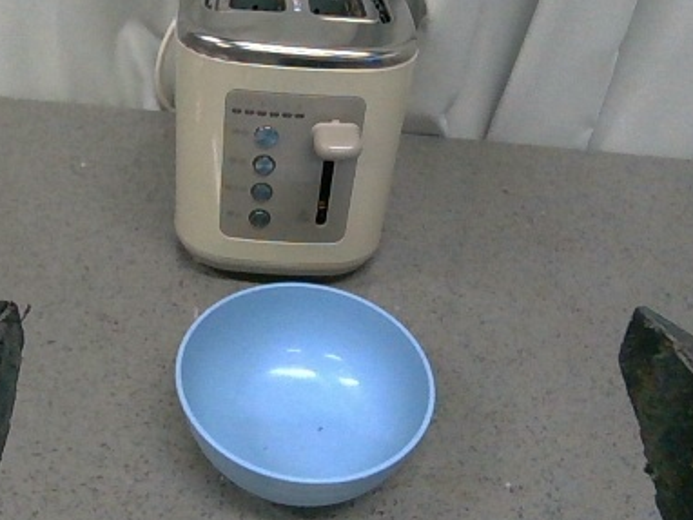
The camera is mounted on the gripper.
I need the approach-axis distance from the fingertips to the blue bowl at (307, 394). around 23.6 cm
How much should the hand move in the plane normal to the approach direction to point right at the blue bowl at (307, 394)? 2.6 cm right and 25.2 cm down
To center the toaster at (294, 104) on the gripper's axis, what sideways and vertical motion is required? 1.8 cm right and 10.1 cm down
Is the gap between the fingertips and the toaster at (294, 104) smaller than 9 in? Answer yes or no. no
